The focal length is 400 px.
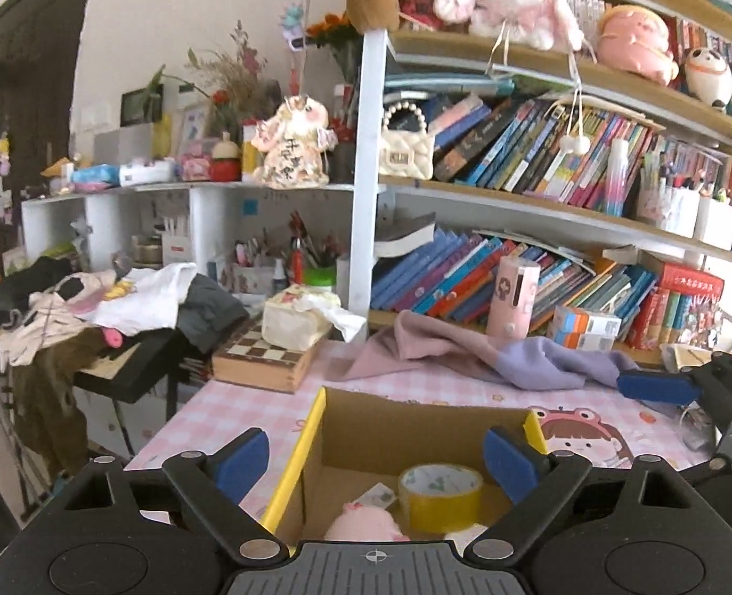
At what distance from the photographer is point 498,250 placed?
0.77 m

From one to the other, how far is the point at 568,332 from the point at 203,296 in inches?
28.91

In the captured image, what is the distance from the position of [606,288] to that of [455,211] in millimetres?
390

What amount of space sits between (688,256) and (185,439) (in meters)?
1.24

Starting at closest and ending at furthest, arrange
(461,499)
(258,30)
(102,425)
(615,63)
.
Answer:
(461,499)
(615,63)
(258,30)
(102,425)

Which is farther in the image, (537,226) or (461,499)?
(537,226)

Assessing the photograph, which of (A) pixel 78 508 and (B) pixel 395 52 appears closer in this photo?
(A) pixel 78 508

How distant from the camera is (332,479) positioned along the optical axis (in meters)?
0.43

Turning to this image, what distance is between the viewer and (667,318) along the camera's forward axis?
76.3 cm

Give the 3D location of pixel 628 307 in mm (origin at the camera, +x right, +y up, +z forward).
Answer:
(576, -10, 740)

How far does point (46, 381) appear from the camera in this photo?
55.7cm

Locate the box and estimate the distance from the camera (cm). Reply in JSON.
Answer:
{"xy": [420, 426], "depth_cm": 41.1}

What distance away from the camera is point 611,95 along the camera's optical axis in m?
0.63

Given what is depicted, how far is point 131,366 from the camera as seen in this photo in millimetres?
602

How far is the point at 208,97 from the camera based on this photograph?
36.53 inches

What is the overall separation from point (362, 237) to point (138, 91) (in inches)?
36.54

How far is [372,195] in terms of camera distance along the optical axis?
2.288 feet

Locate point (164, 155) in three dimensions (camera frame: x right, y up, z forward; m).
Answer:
(-0.578, 0.421, 0.992)
